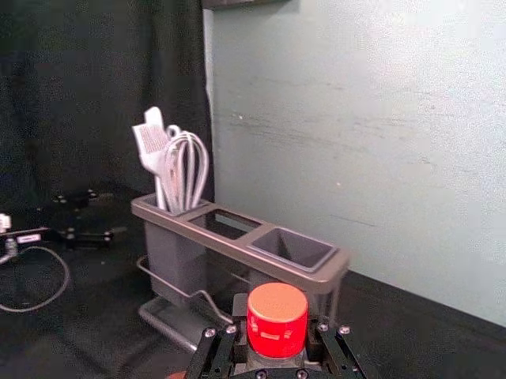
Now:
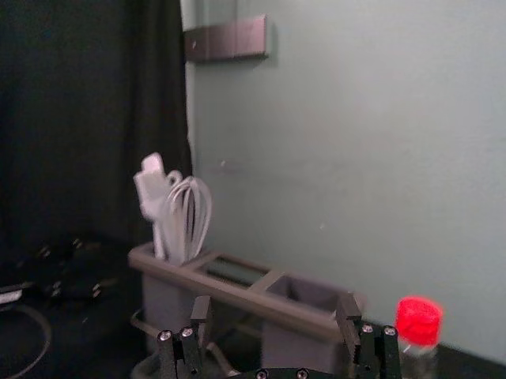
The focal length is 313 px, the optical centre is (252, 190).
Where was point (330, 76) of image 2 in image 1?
[355, 22]
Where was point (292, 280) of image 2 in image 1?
[284, 233]
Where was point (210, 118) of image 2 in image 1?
[228, 69]
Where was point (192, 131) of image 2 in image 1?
[210, 83]
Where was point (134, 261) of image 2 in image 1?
[136, 209]
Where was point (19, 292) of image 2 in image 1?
[38, 235]
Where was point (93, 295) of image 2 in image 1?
[105, 240]
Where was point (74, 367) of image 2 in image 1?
[91, 301]
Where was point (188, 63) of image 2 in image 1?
[206, 10]
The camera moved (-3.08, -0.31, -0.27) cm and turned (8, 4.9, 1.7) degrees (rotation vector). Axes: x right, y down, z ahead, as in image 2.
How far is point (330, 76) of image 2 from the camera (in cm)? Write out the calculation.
Match in image 1: (355, 22)
Lens distortion: small
Without the rotation = (355, 22) rotated by (-8, -4.9, -1.7) degrees = (317, 75)
Parallax in x = 317 − 330 = -13 px
Pixels from centre = 317 − 252 = 65 px
Depth = (focal length × move right − pixels from centre × move ahead) / parallax = (313 × (-3.08) − 65 × (-0.27)) / (-13) = (-964.04 − (-17.55)) / (-13) = -946.49 / (-13) = 72.8 cm
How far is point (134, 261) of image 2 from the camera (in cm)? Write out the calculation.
Match in image 1: (136, 209)
Lens distortion: small
Without the rotation = (136, 209) rotated by (-8, -4.9, -1.7) degrees = (103, 259)
Parallax in x = 103 − 134 = -31 px
Pixels from centre = 103 − 252 = -149 px
Depth = (focal length × move right − pixels from centre × move ahead) / parallax = (313 × (-3.08) − (-149) × (-0.27)) / (-31) = (-964.04 − 40.23) / (-31) = -1004.27 / (-31) = 32.4 cm
